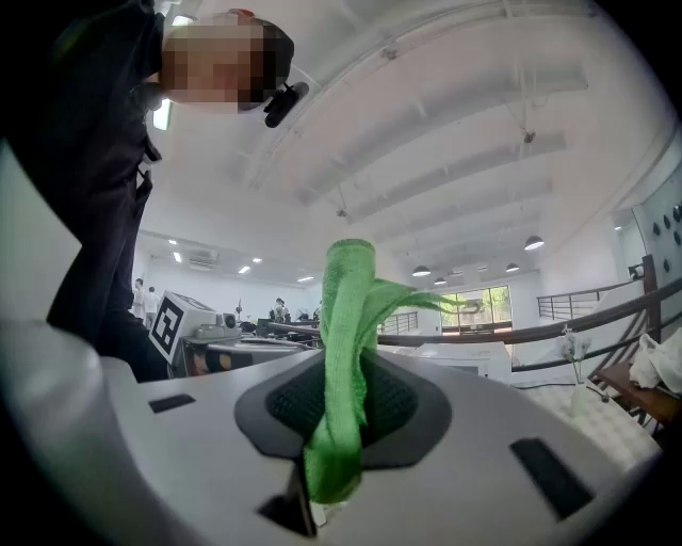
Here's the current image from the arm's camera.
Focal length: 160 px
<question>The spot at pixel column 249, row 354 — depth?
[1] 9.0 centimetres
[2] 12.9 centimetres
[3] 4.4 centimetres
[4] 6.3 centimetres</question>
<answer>2</answer>
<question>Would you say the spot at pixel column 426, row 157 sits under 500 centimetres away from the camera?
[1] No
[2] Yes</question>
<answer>2</answer>
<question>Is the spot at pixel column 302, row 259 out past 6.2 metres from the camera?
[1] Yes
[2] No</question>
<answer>2</answer>
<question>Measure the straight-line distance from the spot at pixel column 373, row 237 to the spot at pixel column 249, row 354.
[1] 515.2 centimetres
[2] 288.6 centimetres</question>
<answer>1</answer>
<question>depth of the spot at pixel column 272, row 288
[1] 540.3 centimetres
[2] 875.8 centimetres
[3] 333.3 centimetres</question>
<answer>1</answer>
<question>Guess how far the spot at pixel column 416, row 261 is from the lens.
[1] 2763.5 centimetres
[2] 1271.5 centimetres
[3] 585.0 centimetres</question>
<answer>3</answer>
